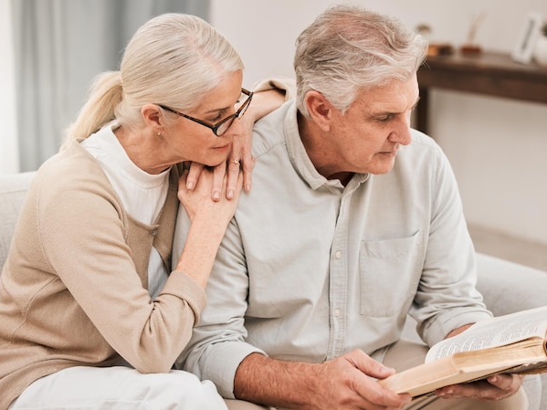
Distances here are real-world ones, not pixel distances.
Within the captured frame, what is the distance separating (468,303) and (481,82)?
2.12 meters

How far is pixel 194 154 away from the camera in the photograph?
1.59m

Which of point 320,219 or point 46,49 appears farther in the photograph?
point 46,49

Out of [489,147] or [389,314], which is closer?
[389,314]

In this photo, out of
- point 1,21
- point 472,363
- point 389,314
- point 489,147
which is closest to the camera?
point 472,363

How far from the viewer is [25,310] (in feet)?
5.10

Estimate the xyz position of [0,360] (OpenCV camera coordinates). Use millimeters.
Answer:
(-510, 290, 1565)

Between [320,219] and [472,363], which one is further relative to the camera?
[320,219]

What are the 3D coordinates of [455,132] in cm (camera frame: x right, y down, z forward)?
(92, -36, 423)

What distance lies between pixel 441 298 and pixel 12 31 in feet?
6.88

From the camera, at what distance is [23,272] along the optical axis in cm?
155

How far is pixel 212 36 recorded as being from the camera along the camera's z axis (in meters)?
1.55

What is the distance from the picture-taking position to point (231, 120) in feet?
5.19

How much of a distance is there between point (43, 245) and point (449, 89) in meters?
2.70

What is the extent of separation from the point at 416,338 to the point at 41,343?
98 cm

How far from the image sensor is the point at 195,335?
1.67 meters

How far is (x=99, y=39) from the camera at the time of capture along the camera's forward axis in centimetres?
344

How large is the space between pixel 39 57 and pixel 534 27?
2.11 m

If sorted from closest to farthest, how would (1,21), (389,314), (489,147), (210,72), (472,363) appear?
1. (472,363)
2. (210,72)
3. (389,314)
4. (1,21)
5. (489,147)

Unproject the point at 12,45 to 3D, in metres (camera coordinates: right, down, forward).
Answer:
(-0.99, -0.61, 3.18)

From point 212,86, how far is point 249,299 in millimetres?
459

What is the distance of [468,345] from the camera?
4.63 feet

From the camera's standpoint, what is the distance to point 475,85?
373cm
